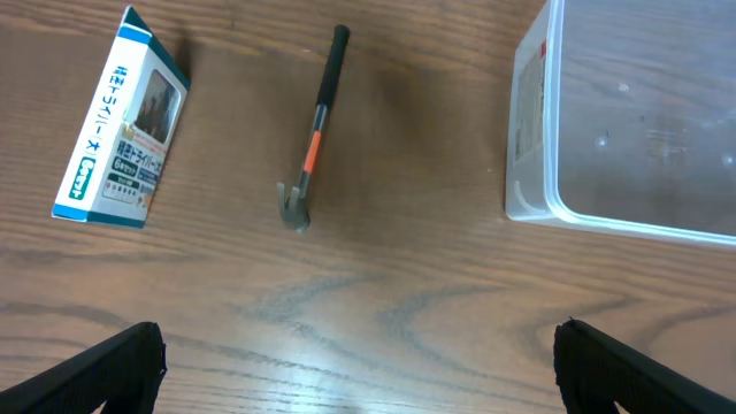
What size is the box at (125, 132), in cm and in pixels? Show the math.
Actual span ≈ 13.2 cm
Opposite edges: (96, 222), (157, 39)
Apparent span = sqrt((157 - 96)^2 + (222 - 39)^2) = 193 px
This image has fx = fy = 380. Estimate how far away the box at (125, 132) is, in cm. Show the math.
Distance = focal length * actual span / apparent span = 380 * 13.2 / 193 = 26.0 cm
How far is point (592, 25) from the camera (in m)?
0.351
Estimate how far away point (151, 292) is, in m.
0.298
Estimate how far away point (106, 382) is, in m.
0.070
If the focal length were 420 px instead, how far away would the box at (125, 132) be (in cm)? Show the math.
Distance = focal length * actual span / apparent span = 420 * 13.2 / 193 = 28.7 cm
